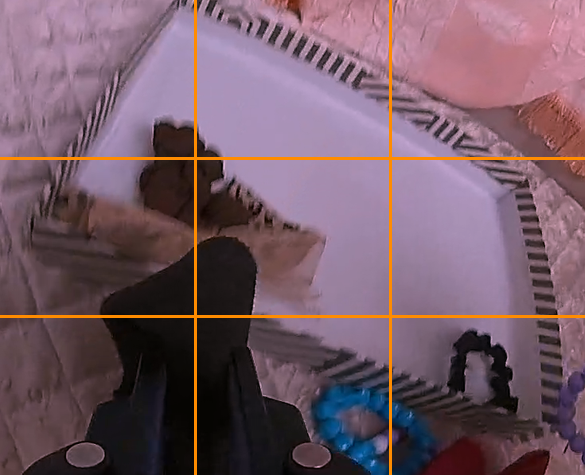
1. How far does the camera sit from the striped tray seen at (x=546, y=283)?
From where the picture was taken, the striped tray seen at (x=546, y=283) is about 13.6 in away.
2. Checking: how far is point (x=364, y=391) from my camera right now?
From where the picture was taken, point (x=364, y=391) is about 9.6 in away.
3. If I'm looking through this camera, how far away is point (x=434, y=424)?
The distance from the camera to point (x=434, y=424) is 10.4 in.
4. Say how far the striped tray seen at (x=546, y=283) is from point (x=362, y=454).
The Euclidean distance from the striped tray seen at (x=546, y=283) to point (x=362, y=454) measures 8.5 in.
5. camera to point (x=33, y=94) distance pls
The depth at point (x=33, y=94) is 9.9 in.
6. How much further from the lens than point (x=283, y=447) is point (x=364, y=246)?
From the camera, point (x=364, y=246) is more distant than point (x=283, y=447) by 8.7 in.
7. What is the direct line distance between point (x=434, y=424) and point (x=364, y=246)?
A string stretched from point (x=434, y=424) to point (x=364, y=246) would measure 4.6 in.
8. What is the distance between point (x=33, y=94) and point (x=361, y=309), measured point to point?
The segment joining point (x=33, y=94) and point (x=361, y=309) has a length of 9.0 in.
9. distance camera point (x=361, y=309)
The depth of point (x=361, y=309) is 11.0 in.
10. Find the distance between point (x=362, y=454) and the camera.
Relative to the camera, point (x=362, y=454) sits at a depth of 8.6 in.
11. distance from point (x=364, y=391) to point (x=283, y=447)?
The distance from point (x=364, y=391) to point (x=283, y=447) is 6.7 in.
